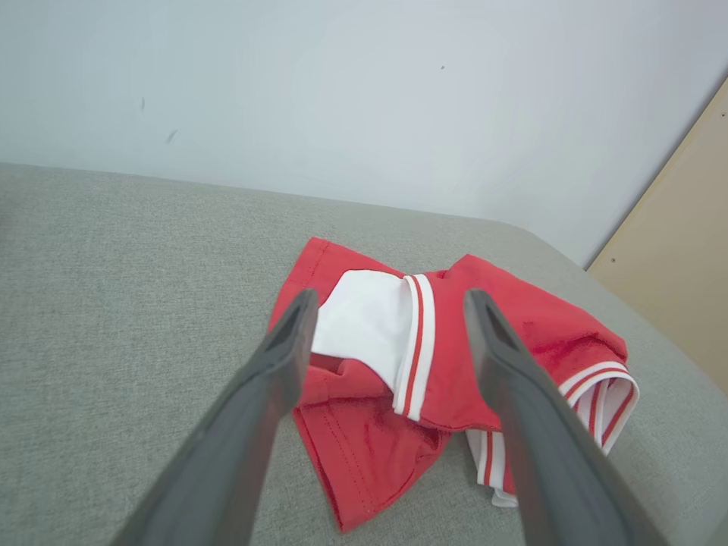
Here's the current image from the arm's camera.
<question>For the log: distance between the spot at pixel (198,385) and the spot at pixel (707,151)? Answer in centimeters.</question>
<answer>120.1</answer>
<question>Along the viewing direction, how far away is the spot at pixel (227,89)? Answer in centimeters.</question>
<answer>48.5</answer>
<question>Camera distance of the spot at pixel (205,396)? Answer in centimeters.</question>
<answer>20.3</answer>
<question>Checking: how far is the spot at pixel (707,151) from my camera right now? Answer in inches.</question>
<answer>33.2</answer>
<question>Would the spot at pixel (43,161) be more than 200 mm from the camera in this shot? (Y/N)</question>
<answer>Y</answer>
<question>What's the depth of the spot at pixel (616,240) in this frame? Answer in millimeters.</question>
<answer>1037</answer>
